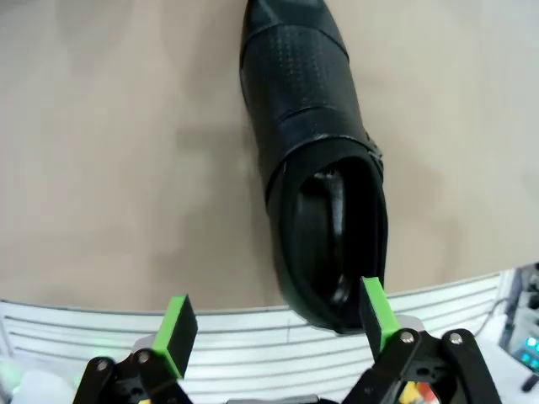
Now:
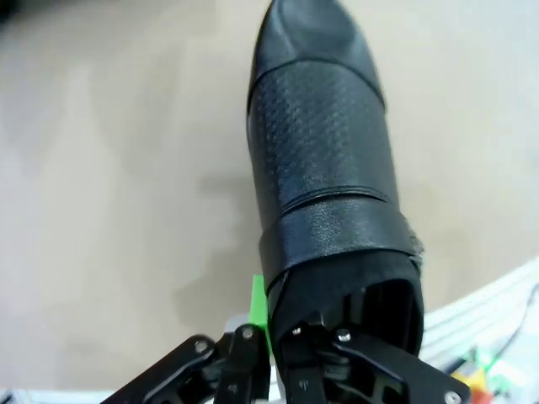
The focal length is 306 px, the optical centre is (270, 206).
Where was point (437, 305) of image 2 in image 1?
[425, 283]
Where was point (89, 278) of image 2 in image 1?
[120, 190]
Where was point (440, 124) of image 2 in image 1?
[464, 128]
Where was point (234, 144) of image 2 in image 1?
hidden
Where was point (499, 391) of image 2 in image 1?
hidden
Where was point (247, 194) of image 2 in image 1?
hidden
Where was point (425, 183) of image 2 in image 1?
[441, 174]
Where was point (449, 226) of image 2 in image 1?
[451, 216]
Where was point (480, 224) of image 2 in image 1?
[475, 222]
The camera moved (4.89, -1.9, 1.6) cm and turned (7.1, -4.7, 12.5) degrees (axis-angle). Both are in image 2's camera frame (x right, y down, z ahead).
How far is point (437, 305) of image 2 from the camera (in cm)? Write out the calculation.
In image 1: (425, 283)
Lens distortion: too large to triangulate
Estimated depth ≈ 26.0 cm
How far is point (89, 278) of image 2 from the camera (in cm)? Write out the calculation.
In image 1: (120, 190)
Lens distortion: too large to triangulate
Estimated depth ≈ 21.5 cm
